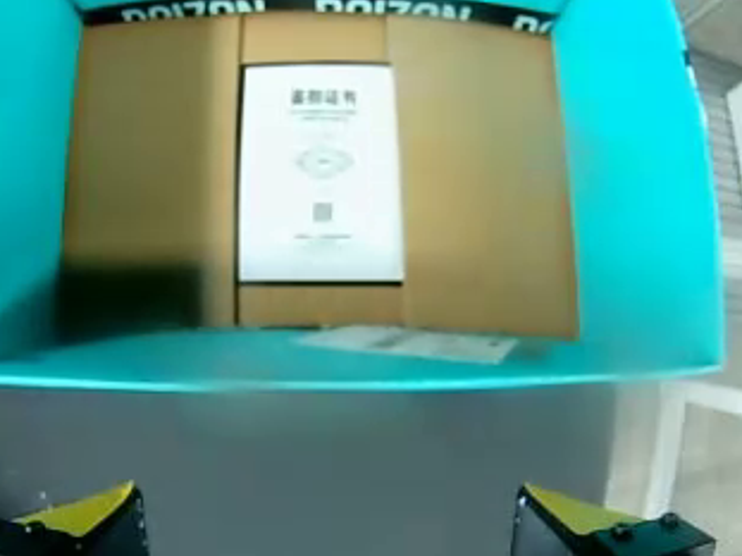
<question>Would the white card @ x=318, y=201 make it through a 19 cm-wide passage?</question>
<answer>yes</answer>
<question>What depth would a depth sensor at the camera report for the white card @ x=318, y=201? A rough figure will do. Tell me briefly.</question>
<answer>Somewhere near 35 cm.</answer>
